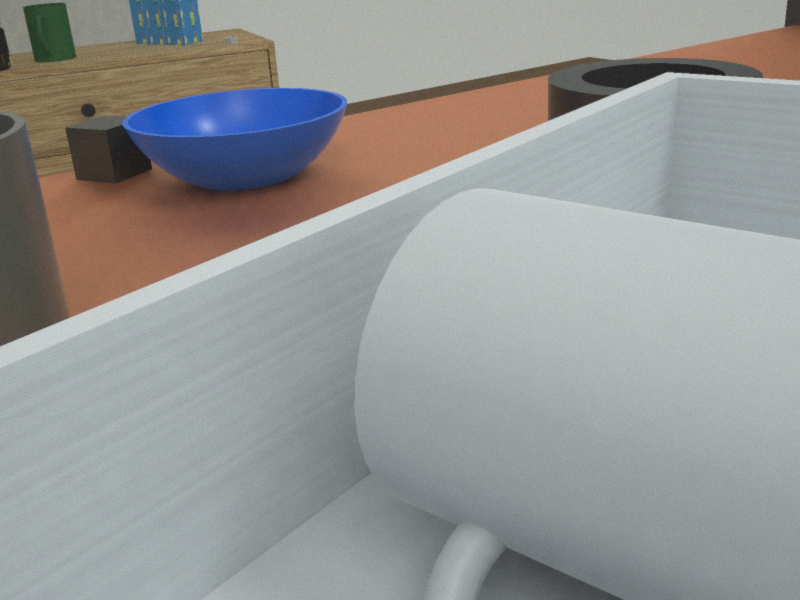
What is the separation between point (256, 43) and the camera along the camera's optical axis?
1.906 m

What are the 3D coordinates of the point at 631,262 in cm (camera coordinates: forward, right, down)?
(15.3, 4.0, -0.6)

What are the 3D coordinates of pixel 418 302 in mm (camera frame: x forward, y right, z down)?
(168, 3, 0)

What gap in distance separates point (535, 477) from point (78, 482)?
8.5 centimetres

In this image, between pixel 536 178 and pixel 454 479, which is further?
pixel 536 178

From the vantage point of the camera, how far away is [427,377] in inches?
6.44

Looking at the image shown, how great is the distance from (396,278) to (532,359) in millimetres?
35

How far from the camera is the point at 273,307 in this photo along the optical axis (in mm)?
197

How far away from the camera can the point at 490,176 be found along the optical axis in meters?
0.254

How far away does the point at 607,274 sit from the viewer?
15.3 cm

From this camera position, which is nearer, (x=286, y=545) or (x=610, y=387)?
(x=610, y=387)

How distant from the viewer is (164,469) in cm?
18.2

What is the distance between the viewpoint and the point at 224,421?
19.3 cm

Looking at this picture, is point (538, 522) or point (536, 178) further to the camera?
point (536, 178)

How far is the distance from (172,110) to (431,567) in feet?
1.370

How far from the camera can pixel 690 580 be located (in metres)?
0.139

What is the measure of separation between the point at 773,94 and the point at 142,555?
0.265 metres
